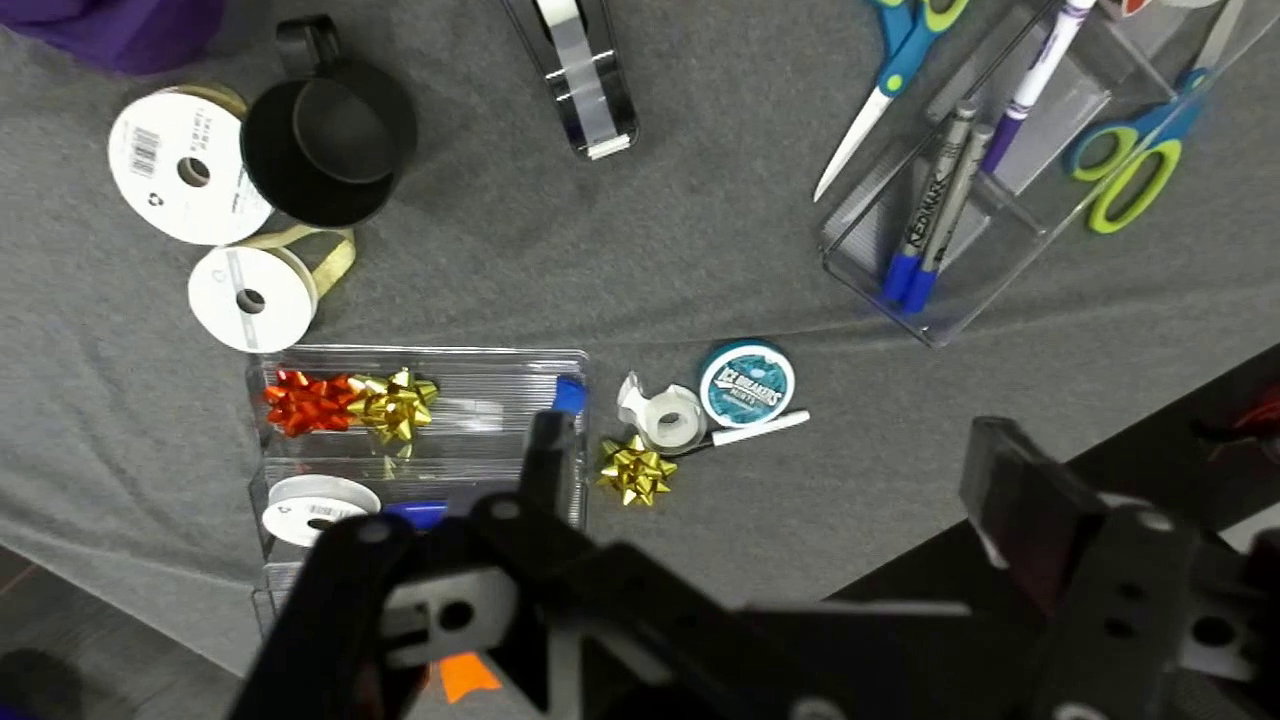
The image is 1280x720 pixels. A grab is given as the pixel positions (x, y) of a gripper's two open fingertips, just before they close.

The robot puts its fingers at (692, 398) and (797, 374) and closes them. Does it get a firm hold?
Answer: Yes

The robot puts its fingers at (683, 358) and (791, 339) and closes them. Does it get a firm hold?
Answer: No

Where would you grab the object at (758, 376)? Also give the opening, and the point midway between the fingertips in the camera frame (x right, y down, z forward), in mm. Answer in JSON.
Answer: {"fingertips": [[698, 408], [797, 367]], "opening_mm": 90, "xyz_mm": [90, 20, 618]}

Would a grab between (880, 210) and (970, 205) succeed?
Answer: Yes

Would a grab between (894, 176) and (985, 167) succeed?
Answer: Yes

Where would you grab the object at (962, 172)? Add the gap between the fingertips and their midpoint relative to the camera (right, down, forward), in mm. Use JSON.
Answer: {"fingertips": [[878, 214], [974, 194]], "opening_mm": 71, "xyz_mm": [206, -115, 527]}

